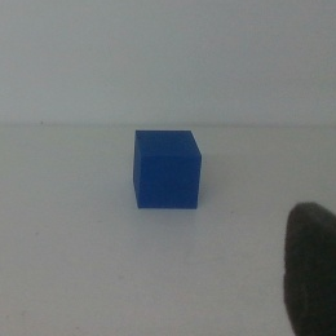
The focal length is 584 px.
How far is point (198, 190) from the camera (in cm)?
49.6
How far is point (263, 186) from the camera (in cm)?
54.2
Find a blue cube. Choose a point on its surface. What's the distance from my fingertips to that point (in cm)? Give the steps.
Where the fingertips would meet: at (117, 246), depth ≈ 11.9 cm
Blue cube: at (167, 168), depth ≈ 48.4 cm
Forward = object depth - fingertip depth = 48.4 - 11.9 = 36.5 cm
Right of the fingertips ≈ 5.3 cm
Down from the fingertips ≈ 2.3 cm
Distance = sqrt(forward^2 + right^2 + down^2) = sqrt(36.5^2 + 5.3^2 + 2.3^2) = 37.0 cm
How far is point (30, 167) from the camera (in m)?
0.58
